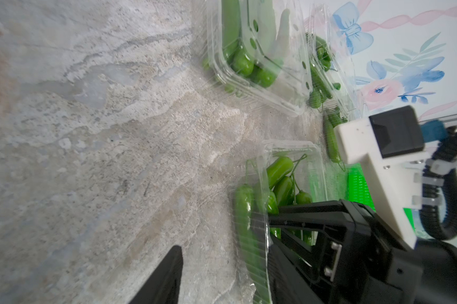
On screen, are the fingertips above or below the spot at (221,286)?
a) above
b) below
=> a) above
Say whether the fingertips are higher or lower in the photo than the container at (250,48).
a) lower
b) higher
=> a) lower
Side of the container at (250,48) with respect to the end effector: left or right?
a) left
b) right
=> b) right
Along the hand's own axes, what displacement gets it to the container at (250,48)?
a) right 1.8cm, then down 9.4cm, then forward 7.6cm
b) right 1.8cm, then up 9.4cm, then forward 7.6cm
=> b) right 1.8cm, then up 9.4cm, then forward 7.6cm
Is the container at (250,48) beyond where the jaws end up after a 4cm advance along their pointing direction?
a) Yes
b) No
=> a) Yes
